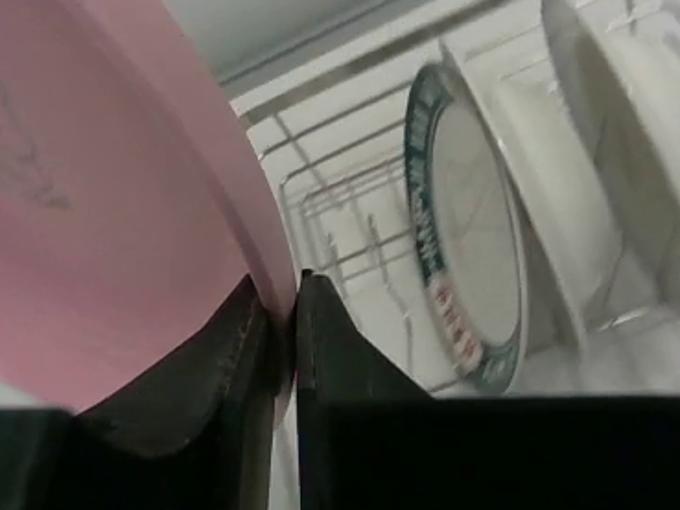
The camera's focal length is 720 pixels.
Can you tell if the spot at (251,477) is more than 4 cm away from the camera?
Yes.
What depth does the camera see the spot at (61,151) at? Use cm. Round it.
15
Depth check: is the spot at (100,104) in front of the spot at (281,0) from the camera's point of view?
Yes.
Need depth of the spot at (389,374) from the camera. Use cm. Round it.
9
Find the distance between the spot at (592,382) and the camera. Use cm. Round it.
42
